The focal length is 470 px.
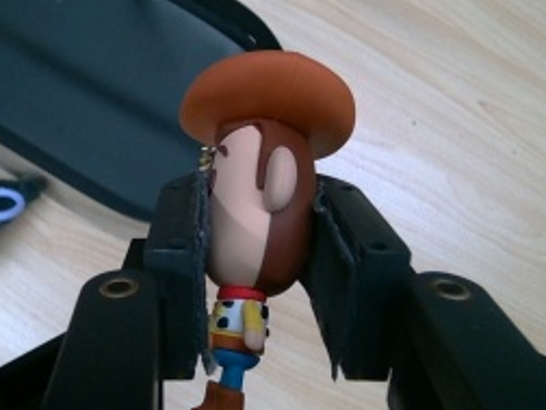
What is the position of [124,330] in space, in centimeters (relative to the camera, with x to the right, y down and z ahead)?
(-2.0, 1.7, 6.1)

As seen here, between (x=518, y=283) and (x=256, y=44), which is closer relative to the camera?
(x=256, y=44)

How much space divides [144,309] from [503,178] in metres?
0.337

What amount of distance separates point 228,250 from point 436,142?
28.4cm

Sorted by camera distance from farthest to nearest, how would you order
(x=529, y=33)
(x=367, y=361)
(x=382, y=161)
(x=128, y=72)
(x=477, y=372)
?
(x=529, y=33), (x=382, y=161), (x=128, y=72), (x=367, y=361), (x=477, y=372)

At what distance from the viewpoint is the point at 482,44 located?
0.358 m

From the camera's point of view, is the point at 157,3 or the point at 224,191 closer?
the point at 224,191

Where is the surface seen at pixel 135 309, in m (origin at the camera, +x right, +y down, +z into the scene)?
(-0.020, 0.015, 0.066)

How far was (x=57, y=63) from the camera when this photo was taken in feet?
0.973

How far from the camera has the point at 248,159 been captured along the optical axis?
0.096 metres

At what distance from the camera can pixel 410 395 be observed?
0.243ft

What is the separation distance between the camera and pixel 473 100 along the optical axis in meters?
0.352

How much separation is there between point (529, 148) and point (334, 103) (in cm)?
30.9

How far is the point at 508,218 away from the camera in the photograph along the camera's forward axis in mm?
348

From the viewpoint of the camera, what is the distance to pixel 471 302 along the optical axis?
7.2 centimetres

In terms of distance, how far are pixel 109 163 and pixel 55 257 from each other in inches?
2.72

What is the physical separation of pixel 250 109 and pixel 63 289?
0.778ft

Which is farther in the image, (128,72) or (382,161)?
(382,161)

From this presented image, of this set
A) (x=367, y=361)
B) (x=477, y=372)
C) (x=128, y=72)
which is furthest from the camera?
(x=128, y=72)

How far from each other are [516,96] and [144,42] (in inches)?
10.54

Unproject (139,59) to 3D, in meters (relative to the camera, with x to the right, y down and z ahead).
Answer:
(-0.090, -0.098, 0.307)

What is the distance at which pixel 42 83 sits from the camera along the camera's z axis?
0.294m

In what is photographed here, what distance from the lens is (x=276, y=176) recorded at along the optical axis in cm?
9.3
